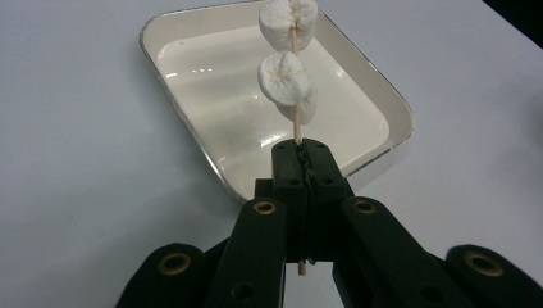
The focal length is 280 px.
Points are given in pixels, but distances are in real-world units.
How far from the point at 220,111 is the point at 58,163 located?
0.09 meters

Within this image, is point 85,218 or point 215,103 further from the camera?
point 215,103

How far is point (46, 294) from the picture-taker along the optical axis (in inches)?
4.27

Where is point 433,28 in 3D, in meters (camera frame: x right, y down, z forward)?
(0.186, -0.142, 0.314)

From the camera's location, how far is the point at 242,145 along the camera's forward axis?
16.5 centimetres

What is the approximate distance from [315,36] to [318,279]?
0.616 ft

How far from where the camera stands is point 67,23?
176mm

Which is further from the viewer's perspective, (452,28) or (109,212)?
(452,28)

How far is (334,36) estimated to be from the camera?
0.732 ft

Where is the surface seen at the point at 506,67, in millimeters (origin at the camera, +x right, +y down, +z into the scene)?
(273, -100, 318)

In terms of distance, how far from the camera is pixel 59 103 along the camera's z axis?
148 millimetres

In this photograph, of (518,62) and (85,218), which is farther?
(518,62)

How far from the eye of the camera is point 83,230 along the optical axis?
0.12 meters

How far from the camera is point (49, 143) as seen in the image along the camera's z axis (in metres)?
0.14

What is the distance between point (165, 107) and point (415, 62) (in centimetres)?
23.6

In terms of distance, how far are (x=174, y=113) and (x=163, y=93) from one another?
0.056 ft

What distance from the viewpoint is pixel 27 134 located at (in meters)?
0.14
